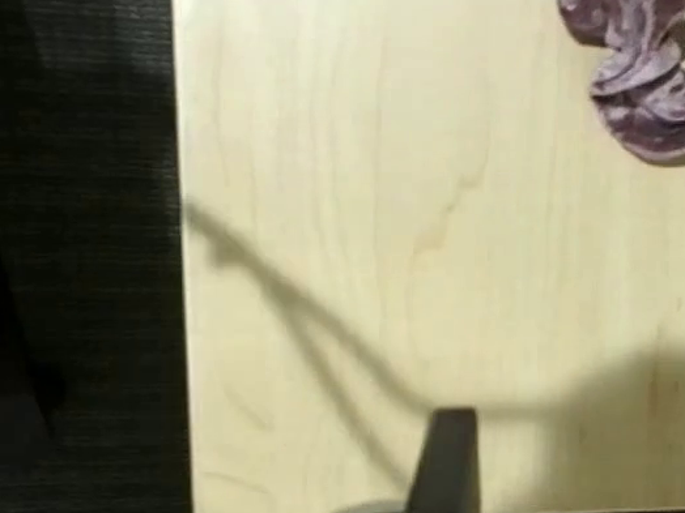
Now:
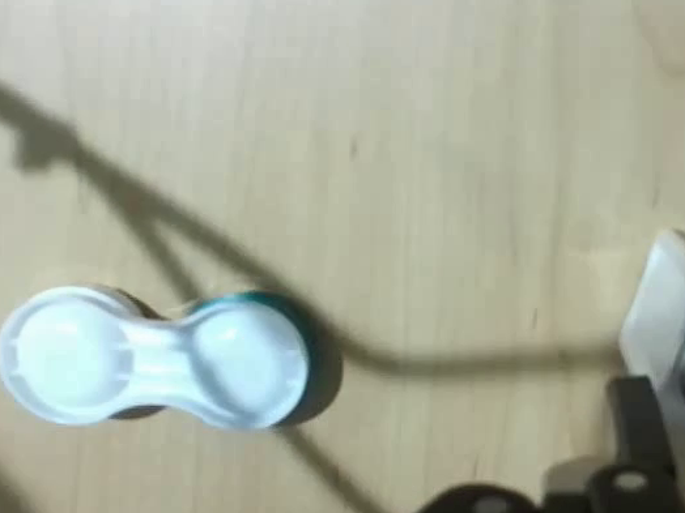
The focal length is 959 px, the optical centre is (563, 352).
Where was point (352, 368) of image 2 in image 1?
out of view
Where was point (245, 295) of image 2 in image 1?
out of view
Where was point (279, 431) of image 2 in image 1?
out of view
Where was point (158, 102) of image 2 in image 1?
out of view
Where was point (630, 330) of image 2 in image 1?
out of view
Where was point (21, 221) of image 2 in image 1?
out of view
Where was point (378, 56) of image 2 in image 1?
out of view
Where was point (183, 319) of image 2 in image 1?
out of view
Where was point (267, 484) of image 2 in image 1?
out of view
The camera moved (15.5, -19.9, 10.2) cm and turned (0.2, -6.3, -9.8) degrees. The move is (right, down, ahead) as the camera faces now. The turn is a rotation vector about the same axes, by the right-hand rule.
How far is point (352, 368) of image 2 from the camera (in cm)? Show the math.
Same point in image 1: out of view, so can't triangulate
Depth by eye ≈ 22.8 cm
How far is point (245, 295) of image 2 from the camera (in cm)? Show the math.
Same point in image 1: out of view, so can't triangulate
Depth by eye ≈ 21.5 cm
